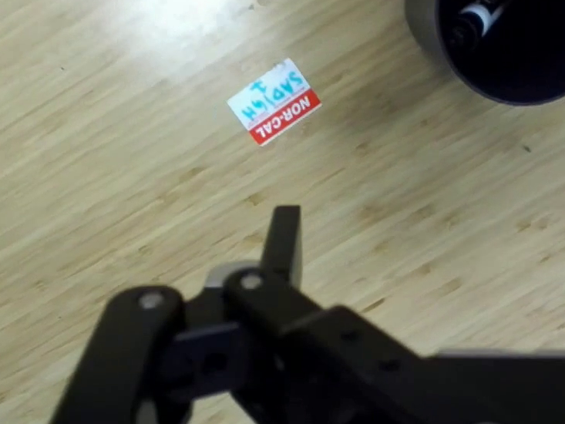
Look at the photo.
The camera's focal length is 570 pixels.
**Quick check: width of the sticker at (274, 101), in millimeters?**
Somewhere near 52 millimeters.

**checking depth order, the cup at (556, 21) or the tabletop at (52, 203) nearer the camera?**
That would be the cup.

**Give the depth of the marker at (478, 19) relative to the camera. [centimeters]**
Depth: 27.8 centimeters.

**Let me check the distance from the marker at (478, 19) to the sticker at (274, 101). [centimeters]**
approx 14.8 centimeters

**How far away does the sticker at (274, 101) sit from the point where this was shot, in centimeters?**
I'd estimate 36.8 centimeters.

